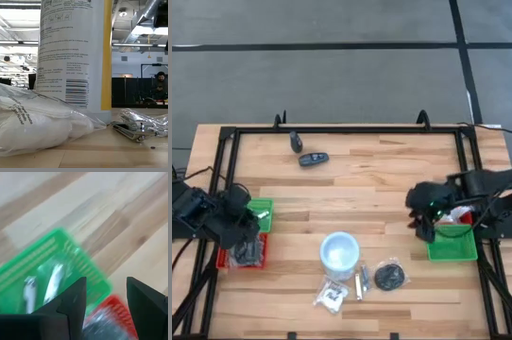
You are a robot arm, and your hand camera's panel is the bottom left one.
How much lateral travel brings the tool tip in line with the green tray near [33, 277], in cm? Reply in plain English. Roughly 10.4cm left for the green tray near [33, 277].
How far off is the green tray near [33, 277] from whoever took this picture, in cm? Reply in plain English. It's roughly 23.0cm from the lens.
